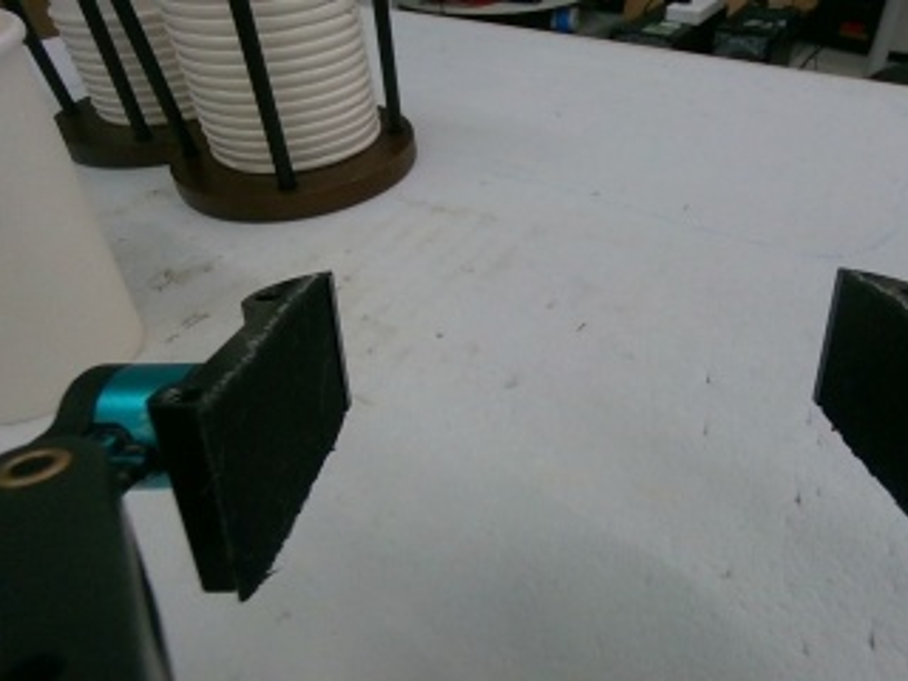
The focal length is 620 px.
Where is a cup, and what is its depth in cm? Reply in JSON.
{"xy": [9, 239], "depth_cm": 14.7}
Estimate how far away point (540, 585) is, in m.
0.130
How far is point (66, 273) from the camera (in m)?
0.162
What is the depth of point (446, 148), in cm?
29.9
